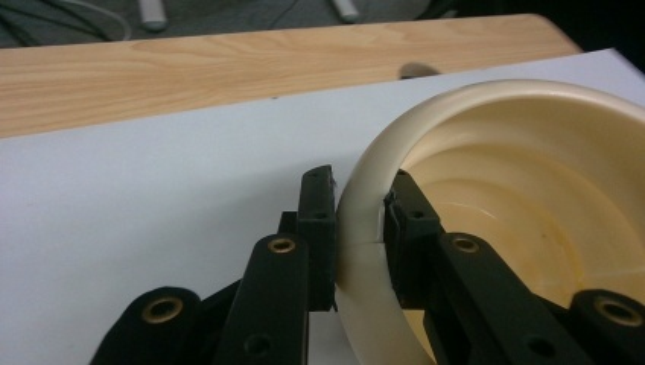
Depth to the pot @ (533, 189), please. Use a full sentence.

In camera coordinates, the pot @ (533, 189) has a depth of 0.178 meters.

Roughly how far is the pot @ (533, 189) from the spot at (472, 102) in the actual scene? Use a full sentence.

The segment joining the pot @ (533, 189) and the spot at (472, 102) has a length of 0.084 meters.

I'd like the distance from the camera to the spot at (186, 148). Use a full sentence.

The estimated depth of the spot at (186, 148) from the camera is 0.194 meters.

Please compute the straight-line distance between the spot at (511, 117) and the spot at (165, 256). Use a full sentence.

The 3D distance between the spot at (511, 117) and the spot at (165, 256) comes to 0.176 meters.

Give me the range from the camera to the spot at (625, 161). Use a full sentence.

The spot at (625, 161) has a depth from the camera of 0.148 meters.

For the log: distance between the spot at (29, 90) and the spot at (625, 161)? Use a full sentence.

The Euclidean distance from the spot at (29, 90) to the spot at (625, 161) measures 0.340 meters.

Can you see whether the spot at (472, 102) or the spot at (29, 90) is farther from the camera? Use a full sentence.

Ranking the spot at (472, 102) and the spot at (29, 90) by depth, the farther comes out as the spot at (29, 90).

